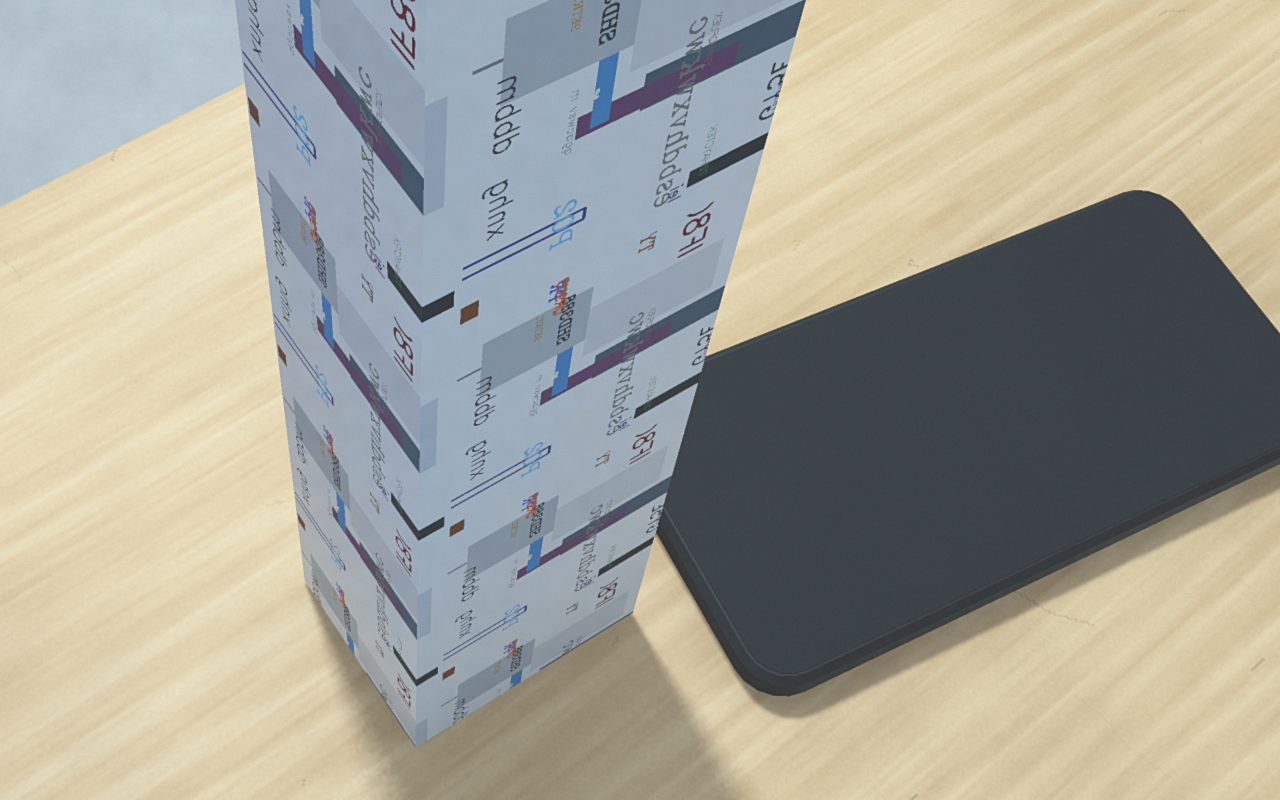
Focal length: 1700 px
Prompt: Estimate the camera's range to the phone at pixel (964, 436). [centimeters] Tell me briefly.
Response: Its depth is about 35.1 centimetres.

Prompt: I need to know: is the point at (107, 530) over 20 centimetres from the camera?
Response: yep

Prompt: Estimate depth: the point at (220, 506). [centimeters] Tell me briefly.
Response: Close to 33.2 centimetres.

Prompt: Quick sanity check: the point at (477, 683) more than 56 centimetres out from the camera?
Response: nope

